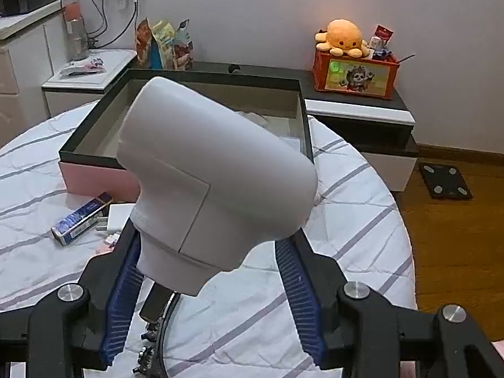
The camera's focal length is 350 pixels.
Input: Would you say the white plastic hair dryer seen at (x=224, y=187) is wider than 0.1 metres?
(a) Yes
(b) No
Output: (b)
